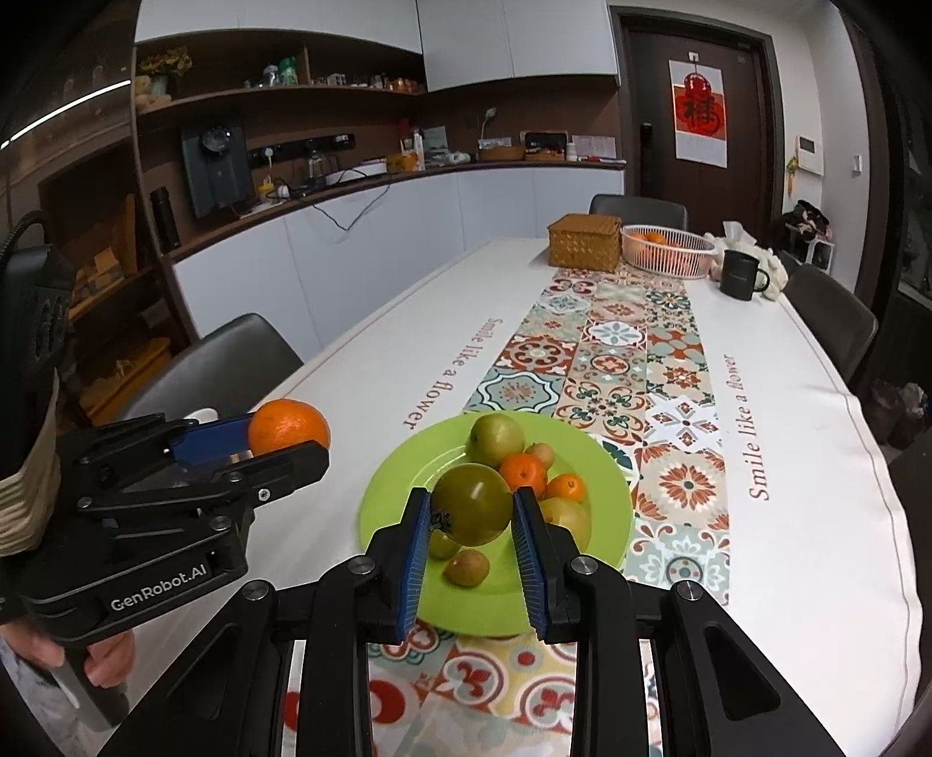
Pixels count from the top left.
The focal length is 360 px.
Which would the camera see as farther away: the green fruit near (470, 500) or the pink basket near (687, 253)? I'd go with the pink basket.
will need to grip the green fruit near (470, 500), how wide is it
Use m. Around 0.026 m, I'd say.
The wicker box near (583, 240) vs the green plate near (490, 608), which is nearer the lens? The green plate, it seems.
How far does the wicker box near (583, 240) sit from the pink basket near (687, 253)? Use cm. About 24.0 cm apart.
